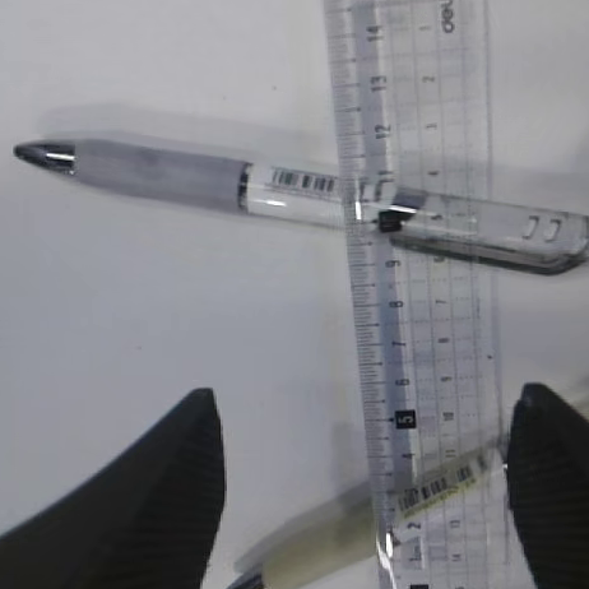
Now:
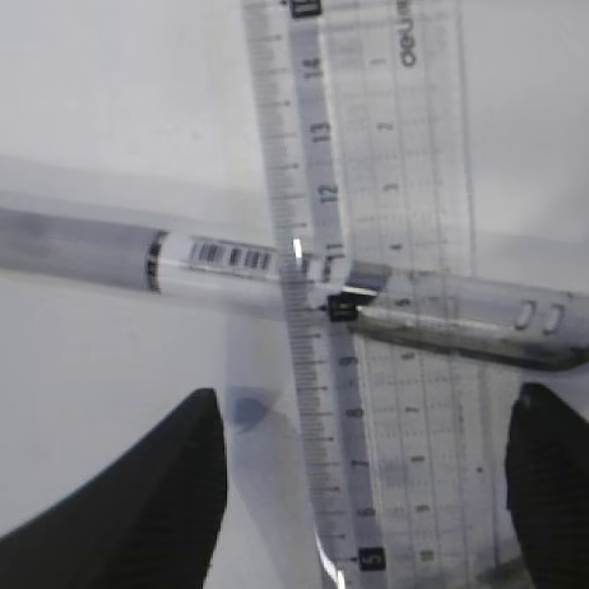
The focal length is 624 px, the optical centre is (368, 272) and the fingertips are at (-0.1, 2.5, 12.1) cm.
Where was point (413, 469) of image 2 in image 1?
[440, 348]
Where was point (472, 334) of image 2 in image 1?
[489, 243]
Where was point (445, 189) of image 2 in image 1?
[472, 128]
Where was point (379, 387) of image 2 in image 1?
[416, 283]
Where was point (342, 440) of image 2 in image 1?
[385, 325]
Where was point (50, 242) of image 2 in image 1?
[158, 172]
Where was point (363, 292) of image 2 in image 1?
[406, 210]
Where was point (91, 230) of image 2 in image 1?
[193, 161]
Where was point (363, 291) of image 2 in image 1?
[406, 209]
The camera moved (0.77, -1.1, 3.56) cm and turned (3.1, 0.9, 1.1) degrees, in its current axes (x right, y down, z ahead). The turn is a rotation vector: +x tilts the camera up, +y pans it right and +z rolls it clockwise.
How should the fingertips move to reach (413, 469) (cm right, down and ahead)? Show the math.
In image 1: (440, 348)
Lens distortion: small
With the camera's turn undone = (440, 348) rotated by (-3.1, -0.9, -1.1) degrees = (432, 381)
Disparity in y = 381 − 469 = -88 px
Pixels from centre = 381 − 272 = 109 px
Depth = (focal length × move down − pixels from centre × move ahead) / disparity = (624 × (-1.1) − 109 × 3.56) / (-88) = (-686.4 − 388.04) / (-88) = -1074.44 / (-88) = 12.2 cm
Right of the camera = (x − centre x) × depth / focal length = (413 − 368) × 12.2 / 624 = 0.9 cm
Down from the camera = (y − centre y) × depth / focal length = (469 − 272) × 12.2 / 624 = 3.9 cm
Offset = (right, down, depth) − fingertips = (0.9, 3.9, 12.2) − (-0.1, 2.5, 12.1) = (1.0, 1.4, 0.1) cm
Between the fingers? maybe
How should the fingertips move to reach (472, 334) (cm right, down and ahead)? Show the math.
In image 1: (489, 243)
Lens distortion: small
With the camera's turn undone = (489, 243) rotated by (-3.1, -0.9, -1.1) degrees = (478, 275)
Disparity in y = 275 − 334 = -59 px
Pixels from centre = 275 − 272 = 3 px
Depth = (focal length × move down − pixels from centre × move ahead) / disparity = (624 × (-1.1) − 3 × 3.56) / (-59) = (-686.4 − 10.68) / (-59) = -697.08 / (-59) = 11.8 cm
Right of the camera = (x − centre x) × depth / focal length = (472 − 368) × 11.8 / 624 = 2.0 cm
Down from the camera = (y − centre y) × depth / focal length = (334 − 272) × 11.8 / 624 = 1.2 cm
Offset = (right, down, depth) − fingertips = (2.0, 1.2, 11.8) − (-0.1, 2.5, 12.1) = (2.1, -1.3, -0.3) cm
Between the fingers? maybe
